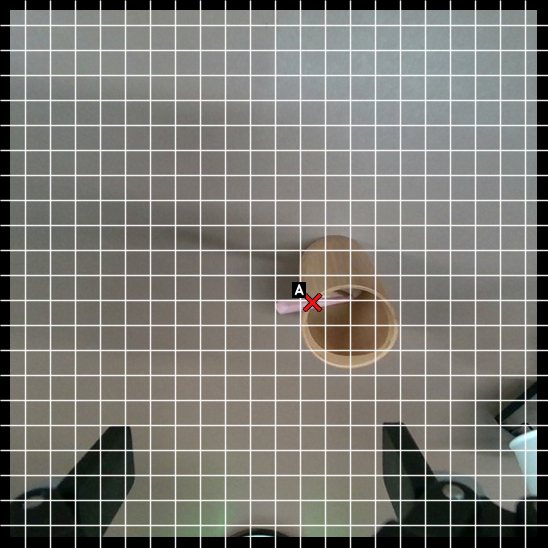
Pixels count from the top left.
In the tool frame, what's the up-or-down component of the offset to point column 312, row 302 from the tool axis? Just 1.6 centimetres up.
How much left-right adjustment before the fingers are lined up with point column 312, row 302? Something like 3.3 centimetres to the right.
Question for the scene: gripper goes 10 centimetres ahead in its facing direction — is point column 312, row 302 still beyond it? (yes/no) yes
